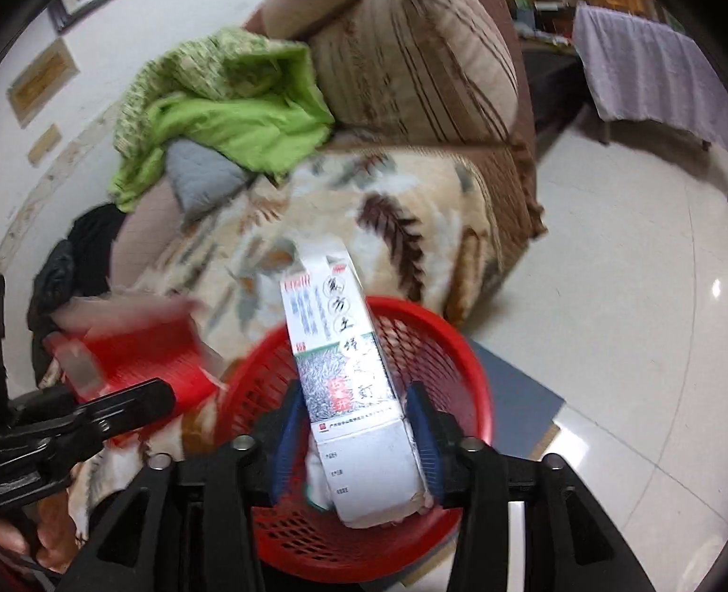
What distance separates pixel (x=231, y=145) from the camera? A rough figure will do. 62 cm
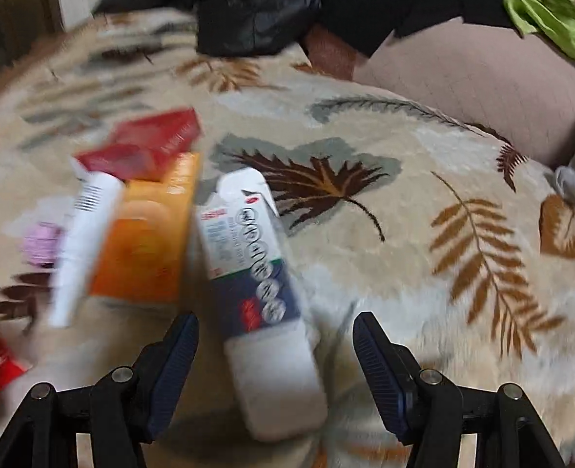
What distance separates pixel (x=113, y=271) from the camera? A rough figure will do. 13 cm
